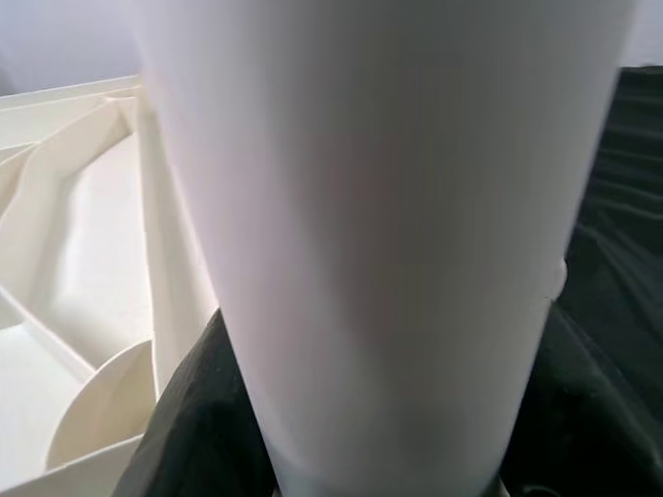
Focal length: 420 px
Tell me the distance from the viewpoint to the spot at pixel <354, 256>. 0.054m.
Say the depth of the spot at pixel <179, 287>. 0.174m.
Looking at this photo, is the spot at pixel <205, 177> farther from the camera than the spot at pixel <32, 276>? No.
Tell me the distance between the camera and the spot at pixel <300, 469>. 0.064m.
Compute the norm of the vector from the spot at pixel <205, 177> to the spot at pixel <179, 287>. 0.129m.
